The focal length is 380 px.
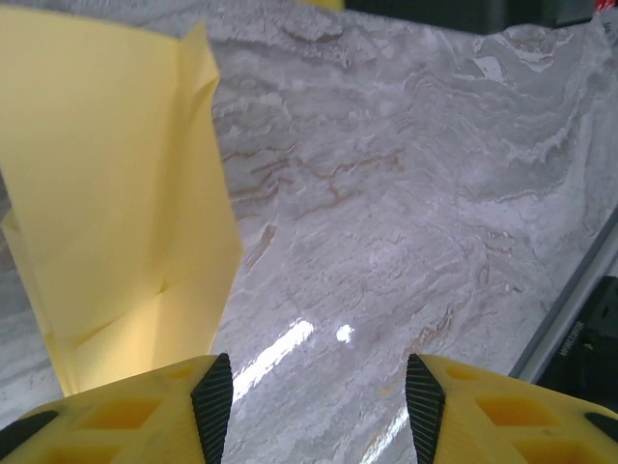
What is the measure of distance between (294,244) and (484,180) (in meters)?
0.168

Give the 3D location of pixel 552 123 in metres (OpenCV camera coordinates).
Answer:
(0.217, -0.099, 0.340)

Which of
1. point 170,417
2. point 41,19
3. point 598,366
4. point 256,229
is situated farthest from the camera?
point 598,366

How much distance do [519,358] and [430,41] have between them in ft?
0.812

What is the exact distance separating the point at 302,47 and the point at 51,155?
0.133m

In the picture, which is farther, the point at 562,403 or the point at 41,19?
the point at 41,19

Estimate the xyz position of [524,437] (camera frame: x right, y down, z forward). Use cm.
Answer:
(3.2, 3.1, 5.6)

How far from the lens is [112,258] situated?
14.5 centimetres

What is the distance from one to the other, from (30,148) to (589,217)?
1.446 ft

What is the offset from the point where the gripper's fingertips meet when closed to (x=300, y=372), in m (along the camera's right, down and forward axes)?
(-0.008, 0.036, 0.100)

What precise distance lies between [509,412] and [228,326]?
0.130 meters

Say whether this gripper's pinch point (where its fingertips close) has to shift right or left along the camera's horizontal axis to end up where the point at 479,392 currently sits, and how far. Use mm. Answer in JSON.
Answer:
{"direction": "right", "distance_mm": 29}

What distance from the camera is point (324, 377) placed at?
0.201m

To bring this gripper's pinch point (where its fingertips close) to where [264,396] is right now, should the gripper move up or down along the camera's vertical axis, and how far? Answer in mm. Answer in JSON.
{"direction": "down", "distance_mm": 44}

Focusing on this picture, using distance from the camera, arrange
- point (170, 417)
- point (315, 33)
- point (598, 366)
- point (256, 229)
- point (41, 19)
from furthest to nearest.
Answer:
point (598, 366)
point (315, 33)
point (256, 229)
point (41, 19)
point (170, 417)

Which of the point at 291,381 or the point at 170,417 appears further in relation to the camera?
the point at 291,381

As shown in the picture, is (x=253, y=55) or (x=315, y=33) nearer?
(x=253, y=55)

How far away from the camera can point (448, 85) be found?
0.266 meters

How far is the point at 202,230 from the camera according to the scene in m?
0.163

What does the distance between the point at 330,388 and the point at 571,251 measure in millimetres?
278

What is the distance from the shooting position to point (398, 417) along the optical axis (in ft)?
0.744

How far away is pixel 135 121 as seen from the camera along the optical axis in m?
0.151

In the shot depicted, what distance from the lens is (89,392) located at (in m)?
0.069

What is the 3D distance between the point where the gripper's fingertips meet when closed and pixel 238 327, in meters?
0.092

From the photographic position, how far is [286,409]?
0.188m

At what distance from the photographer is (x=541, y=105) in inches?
13.05

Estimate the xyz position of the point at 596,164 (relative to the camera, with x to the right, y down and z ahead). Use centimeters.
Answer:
(28.8, -6.9, 38.2)
